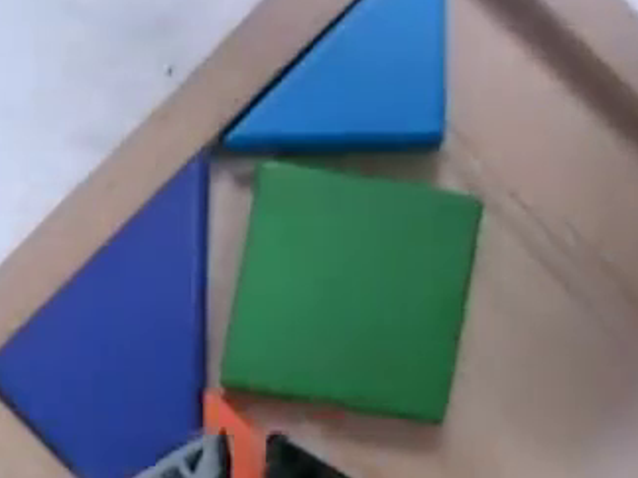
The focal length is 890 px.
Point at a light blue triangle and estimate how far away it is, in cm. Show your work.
Position in the image: (365, 59)
Endpoints: (329, 29), (440, 141)
Apparent span = √((440 - 329)² + (141 - 29)²) = 158 px
True span ≈ 2.6 cm
Distance from the camera = focal length × true span / apparent span = 890 × 2.6 / 158 = 14.6 cm
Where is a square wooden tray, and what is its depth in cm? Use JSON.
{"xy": [637, 368], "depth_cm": 14.9}
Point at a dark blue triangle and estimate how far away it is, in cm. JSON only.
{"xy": [115, 341], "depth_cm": 14.4}
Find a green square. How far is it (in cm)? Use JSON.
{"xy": [353, 288], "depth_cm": 14.4}
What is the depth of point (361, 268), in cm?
14.4
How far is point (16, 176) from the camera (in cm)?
15.5
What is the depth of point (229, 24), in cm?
15.6
